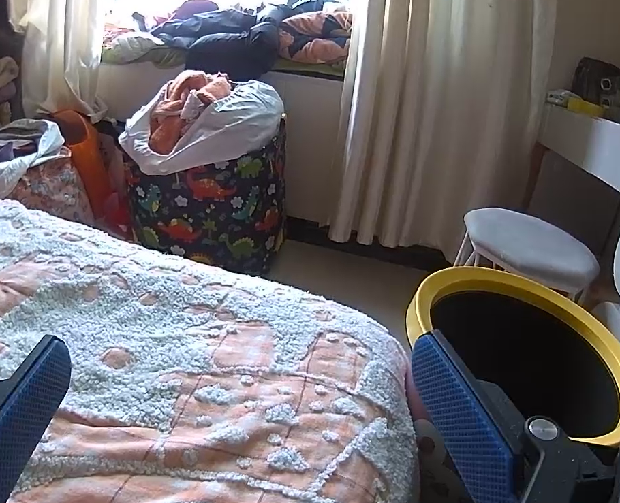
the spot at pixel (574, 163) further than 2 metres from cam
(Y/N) N
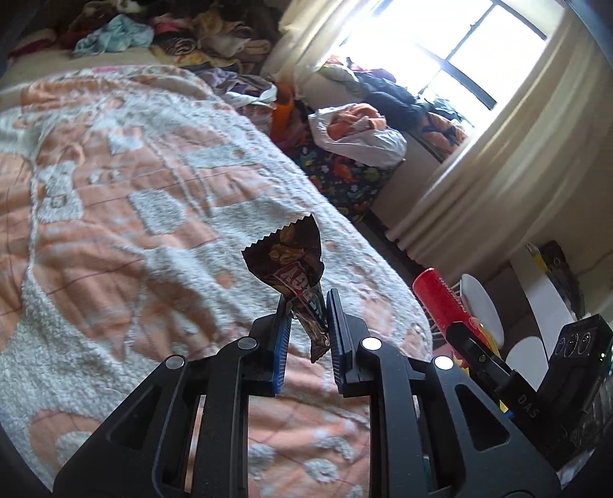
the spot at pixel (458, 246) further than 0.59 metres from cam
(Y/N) Y
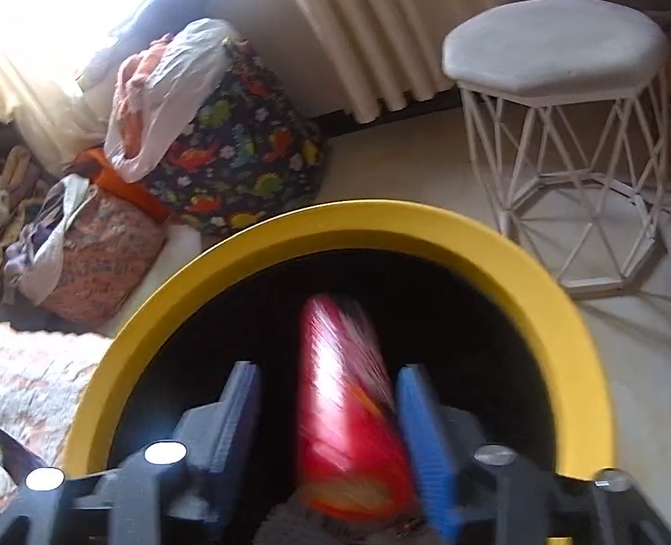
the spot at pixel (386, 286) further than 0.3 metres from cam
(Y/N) N
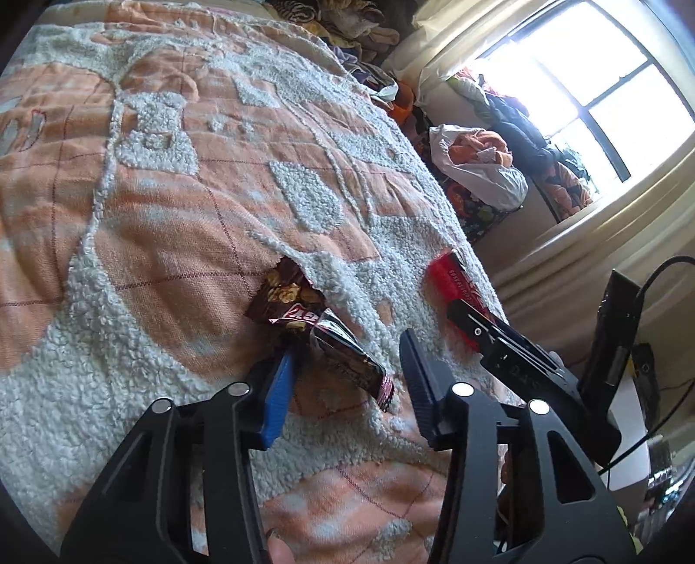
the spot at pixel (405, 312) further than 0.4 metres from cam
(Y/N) N
